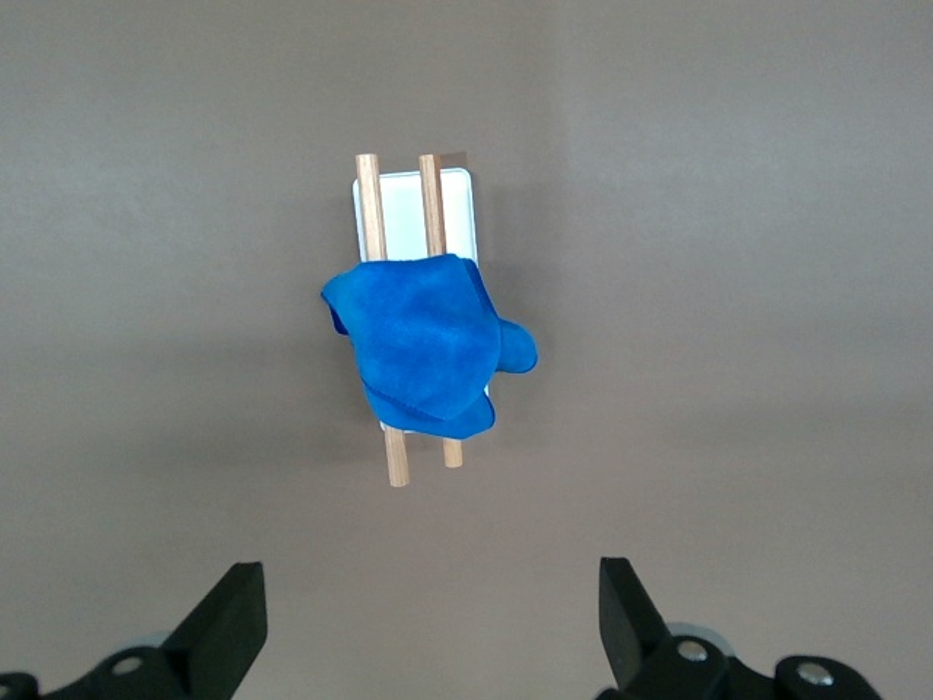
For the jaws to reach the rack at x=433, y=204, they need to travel 1.7 centimetres left, 15.0 centimetres up and 25.8 centimetres forward.
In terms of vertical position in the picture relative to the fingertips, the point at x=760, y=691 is further down.
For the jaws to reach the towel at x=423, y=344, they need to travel 2.3 centimetres left, 5.0 centimetres up and 23.8 centimetres forward.
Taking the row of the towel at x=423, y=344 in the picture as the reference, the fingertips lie below it.
